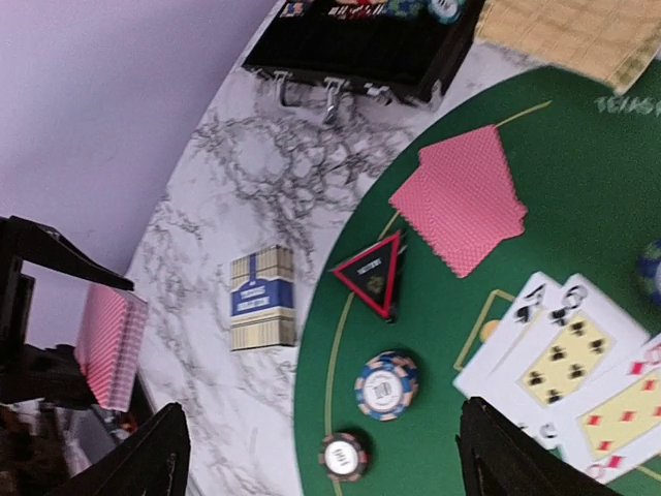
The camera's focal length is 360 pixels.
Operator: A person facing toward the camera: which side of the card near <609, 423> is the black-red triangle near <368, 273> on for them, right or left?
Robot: Right.
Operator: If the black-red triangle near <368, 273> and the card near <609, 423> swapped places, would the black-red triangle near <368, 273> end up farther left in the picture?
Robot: No.
